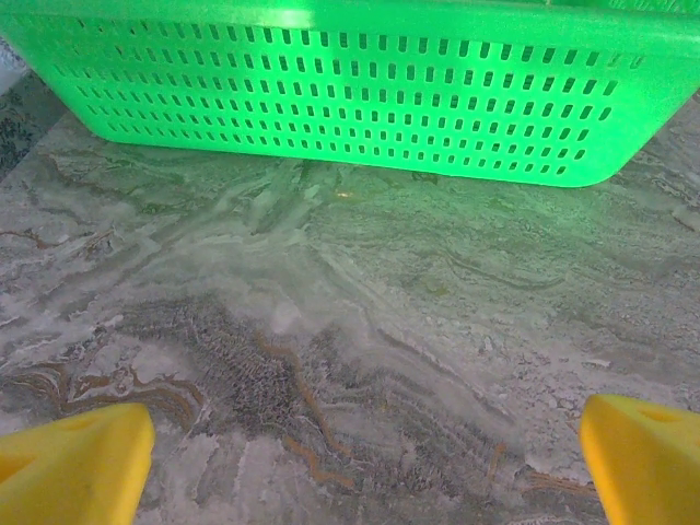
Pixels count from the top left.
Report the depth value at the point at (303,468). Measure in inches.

~5.6 in.

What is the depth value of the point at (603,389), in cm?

~15.5 cm.

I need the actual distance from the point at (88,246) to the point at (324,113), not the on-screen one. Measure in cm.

~13.1 cm.

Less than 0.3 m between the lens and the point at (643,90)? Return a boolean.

True

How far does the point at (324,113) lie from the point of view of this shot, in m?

~0.192 m.

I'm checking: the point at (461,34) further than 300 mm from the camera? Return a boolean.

False

